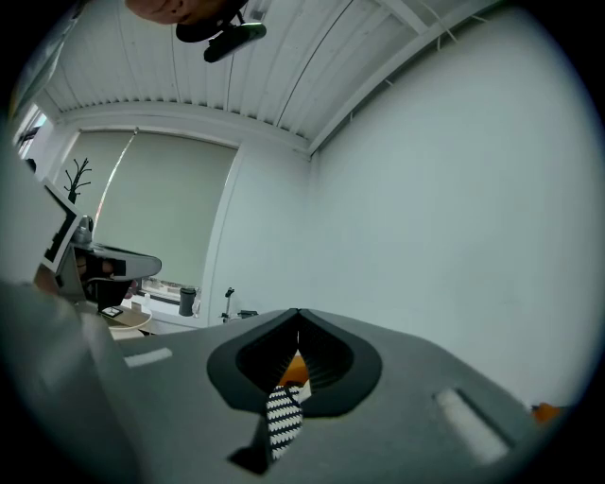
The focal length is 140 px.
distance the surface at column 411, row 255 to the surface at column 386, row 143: 83 centimeters
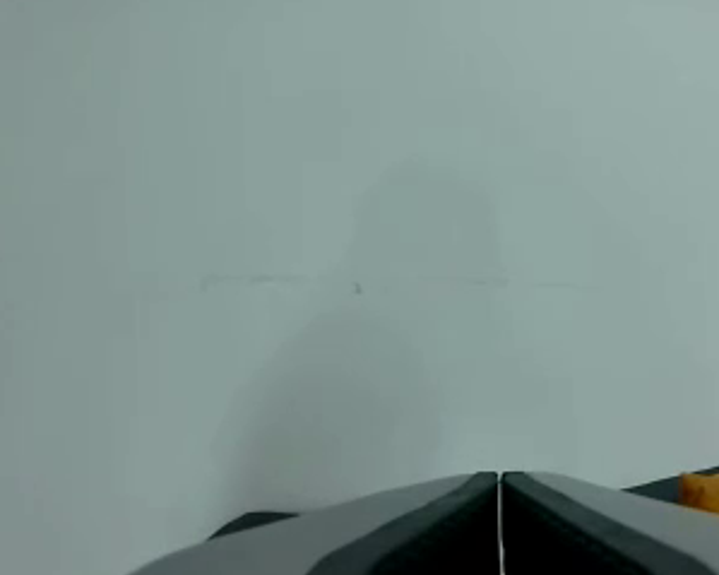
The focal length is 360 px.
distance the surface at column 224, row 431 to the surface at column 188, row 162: 35 centimeters
